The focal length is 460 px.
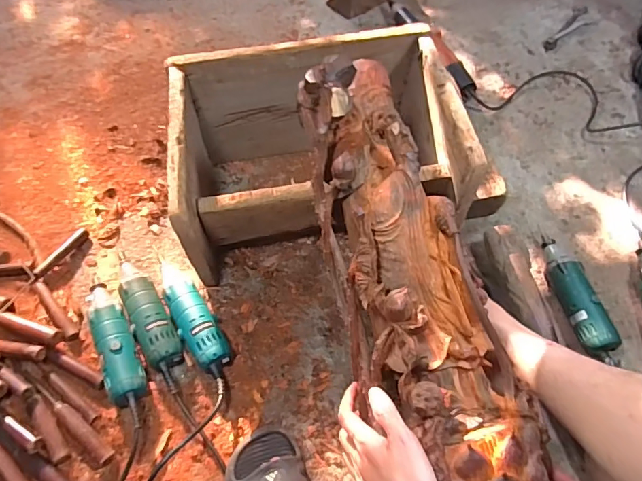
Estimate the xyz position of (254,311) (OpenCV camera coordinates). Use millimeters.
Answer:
(-107, 115, 744)

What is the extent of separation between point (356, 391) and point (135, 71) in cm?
93.3

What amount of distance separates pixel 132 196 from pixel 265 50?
379 mm

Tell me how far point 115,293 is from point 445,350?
52.5 centimetres

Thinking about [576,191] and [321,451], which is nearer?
[321,451]

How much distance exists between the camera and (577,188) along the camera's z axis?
34.71 inches

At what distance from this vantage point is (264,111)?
806mm

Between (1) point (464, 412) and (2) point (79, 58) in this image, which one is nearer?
(1) point (464, 412)

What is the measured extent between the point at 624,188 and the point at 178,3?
114.4 centimetres

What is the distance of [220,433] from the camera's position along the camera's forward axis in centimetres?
64.4

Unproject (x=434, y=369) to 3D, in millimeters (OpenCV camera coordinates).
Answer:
(121, 137, 489)

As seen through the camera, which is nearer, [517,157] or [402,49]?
[402,49]

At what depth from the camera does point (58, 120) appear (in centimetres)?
99.0

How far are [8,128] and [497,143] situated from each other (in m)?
1.018

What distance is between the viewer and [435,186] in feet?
2.330

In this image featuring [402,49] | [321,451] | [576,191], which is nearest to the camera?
[321,451]

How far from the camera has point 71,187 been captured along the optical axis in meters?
0.889

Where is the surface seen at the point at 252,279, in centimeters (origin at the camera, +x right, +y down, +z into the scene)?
(-11.5, 6.6, 77.5)

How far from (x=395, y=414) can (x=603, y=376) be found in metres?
0.214

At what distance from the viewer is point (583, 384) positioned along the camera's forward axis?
47.1cm

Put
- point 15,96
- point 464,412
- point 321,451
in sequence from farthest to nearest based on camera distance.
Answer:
1. point 15,96
2. point 321,451
3. point 464,412

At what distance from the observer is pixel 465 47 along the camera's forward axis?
1.098 metres

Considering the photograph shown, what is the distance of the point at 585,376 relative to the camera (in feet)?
1.561
